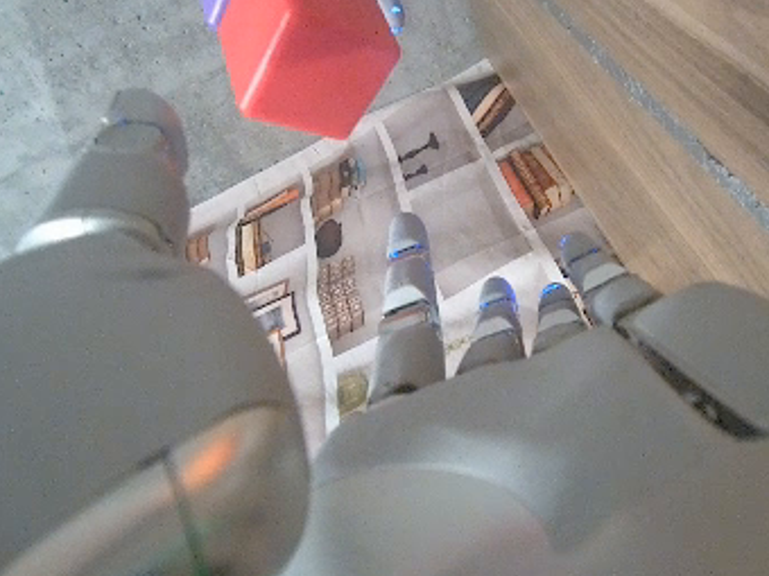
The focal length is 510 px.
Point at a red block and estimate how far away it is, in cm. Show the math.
Location: (313, 53)
Opposite edges: (226, 5), (380, 82)
Span in pixels = sqrt((380 - 226)^2 + (82 - 5)^2) = 172 px
True span: about 5.5 cm
Distance = focal length * true span / span in pixels = 510 * 5.5 / 172 = 16.3 cm
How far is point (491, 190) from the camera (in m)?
0.744
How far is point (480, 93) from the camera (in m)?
0.897
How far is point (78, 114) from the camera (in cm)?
84.3
